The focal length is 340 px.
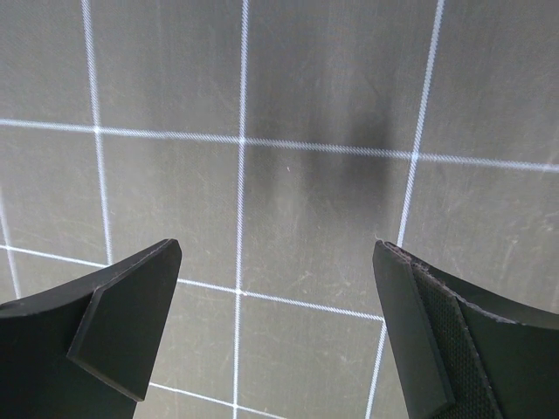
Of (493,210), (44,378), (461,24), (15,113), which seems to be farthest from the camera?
(15,113)

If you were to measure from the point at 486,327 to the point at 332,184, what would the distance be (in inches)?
5.77

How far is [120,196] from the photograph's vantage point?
0.252 metres

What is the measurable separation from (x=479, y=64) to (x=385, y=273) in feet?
0.403

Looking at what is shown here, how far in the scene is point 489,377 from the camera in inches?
2.69

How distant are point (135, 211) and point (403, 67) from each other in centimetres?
20.2

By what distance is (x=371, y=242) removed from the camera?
21.5cm

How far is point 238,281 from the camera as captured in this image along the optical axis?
0.247 meters

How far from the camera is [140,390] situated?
4.37 inches

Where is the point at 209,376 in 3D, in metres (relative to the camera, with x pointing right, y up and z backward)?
(-0.059, -0.138, -0.280)

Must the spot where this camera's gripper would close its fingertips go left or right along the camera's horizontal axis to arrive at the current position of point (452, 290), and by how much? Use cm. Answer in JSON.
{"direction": "right", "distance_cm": 5.0}

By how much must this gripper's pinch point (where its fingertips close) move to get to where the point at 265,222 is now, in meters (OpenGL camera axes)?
(-0.007, 0.009, -0.079)

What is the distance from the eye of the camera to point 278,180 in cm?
21.9

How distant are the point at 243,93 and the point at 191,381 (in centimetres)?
23.6

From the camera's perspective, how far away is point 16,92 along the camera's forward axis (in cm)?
24.9

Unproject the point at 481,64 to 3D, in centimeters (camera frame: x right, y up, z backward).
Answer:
(10.4, 7.5, -17.5)

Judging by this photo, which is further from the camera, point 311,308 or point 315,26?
point 311,308

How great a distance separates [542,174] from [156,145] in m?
0.232

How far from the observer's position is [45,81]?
0.240 m

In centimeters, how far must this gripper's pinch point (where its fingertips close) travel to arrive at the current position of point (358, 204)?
8.2

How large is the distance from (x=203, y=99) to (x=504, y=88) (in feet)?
0.558

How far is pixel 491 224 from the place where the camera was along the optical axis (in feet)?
0.638

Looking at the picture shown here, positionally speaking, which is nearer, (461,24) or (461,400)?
(461,400)

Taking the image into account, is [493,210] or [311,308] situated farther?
[311,308]

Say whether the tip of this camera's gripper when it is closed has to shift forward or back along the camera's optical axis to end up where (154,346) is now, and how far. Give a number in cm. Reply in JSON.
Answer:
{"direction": "back", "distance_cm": 2.8}

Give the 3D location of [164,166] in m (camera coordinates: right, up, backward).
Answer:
(-0.080, 0.030, -0.236)

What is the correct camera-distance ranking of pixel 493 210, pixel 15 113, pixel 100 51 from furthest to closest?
1. pixel 15 113
2. pixel 100 51
3. pixel 493 210
